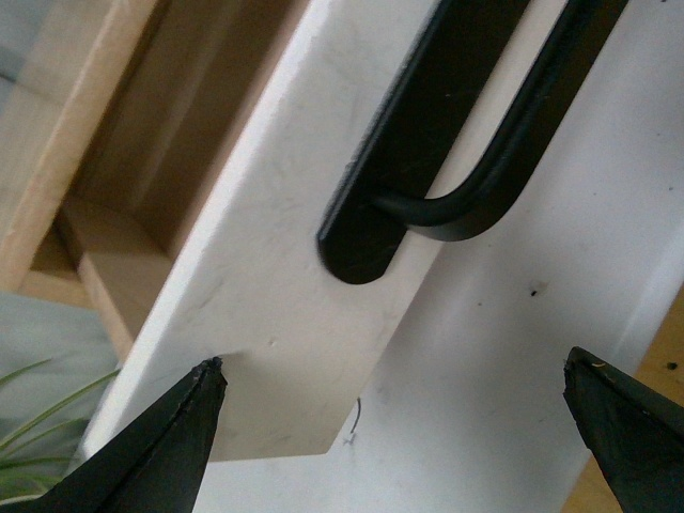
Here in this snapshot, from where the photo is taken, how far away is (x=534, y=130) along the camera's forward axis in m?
0.083

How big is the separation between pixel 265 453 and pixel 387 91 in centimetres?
10.4

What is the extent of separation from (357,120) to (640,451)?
86mm

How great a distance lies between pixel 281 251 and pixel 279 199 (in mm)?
13

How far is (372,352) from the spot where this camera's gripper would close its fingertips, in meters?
0.032

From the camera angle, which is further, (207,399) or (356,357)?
(356,357)

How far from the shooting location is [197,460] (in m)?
0.087

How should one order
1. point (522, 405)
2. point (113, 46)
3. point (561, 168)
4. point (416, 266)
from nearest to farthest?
point (416, 266)
point (113, 46)
point (522, 405)
point (561, 168)

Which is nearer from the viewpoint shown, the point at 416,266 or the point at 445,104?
the point at 445,104

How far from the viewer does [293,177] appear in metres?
0.094

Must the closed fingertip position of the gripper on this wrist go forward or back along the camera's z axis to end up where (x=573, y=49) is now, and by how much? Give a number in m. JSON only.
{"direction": "back", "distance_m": 0.021}

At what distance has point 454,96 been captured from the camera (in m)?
0.104

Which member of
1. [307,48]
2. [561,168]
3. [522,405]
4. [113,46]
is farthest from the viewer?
[561,168]

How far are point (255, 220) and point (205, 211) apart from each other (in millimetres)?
11

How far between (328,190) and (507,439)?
18.1cm

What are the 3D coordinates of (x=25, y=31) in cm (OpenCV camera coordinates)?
(-28.2, -20.6, 37.7)

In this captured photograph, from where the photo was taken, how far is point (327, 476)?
0.283 metres

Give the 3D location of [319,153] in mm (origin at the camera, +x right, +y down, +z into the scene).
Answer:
(-5, -24, 94)

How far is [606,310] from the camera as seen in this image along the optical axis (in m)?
0.204

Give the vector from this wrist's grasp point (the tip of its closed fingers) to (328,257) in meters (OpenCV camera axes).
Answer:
(-0.012, -0.023, 0.003)

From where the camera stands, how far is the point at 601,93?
0.779 ft

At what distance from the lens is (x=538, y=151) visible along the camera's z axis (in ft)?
0.281

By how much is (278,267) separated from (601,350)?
0.175 meters

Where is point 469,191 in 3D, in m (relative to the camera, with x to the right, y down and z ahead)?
(0.025, -0.014, 0.085)

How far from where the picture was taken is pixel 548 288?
225 millimetres

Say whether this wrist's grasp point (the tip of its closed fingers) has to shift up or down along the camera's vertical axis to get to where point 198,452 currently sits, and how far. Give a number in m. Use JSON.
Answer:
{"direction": "down", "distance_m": 0.018}

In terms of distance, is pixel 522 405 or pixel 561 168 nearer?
pixel 522 405
